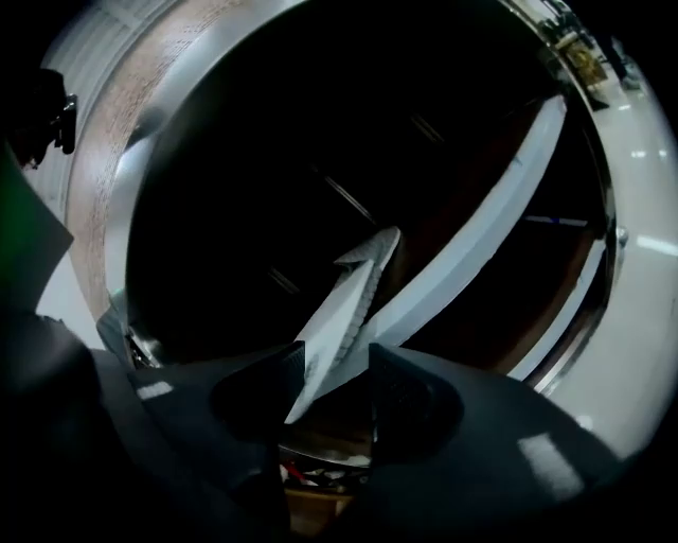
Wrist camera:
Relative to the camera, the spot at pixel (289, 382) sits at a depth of 0.081 meters.
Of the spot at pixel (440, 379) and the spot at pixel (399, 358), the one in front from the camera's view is the spot at pixel (440, 379).
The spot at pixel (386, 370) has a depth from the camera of 0.071 meters.
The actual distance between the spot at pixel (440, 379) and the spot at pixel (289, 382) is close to 0.080 meters.
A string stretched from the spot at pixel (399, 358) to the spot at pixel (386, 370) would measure 0.013 meters.
